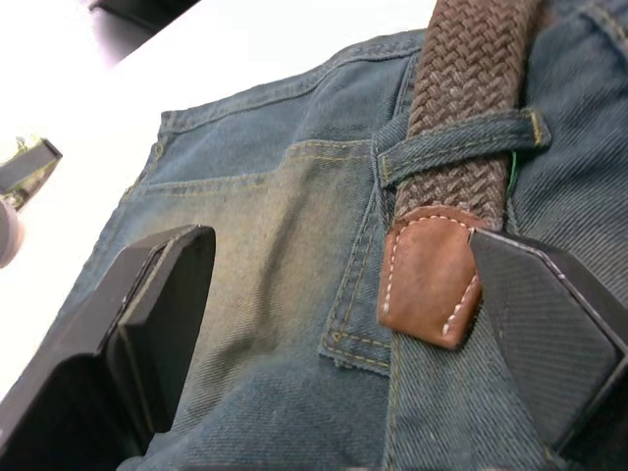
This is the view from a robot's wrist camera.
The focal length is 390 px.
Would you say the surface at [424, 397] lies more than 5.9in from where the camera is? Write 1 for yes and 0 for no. 0
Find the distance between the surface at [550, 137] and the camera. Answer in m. 0.12m
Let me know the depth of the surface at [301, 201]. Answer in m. 0.18m
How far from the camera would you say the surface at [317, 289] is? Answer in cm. 15cm
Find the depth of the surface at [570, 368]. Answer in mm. 64mm
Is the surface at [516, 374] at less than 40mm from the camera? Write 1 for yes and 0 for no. 0
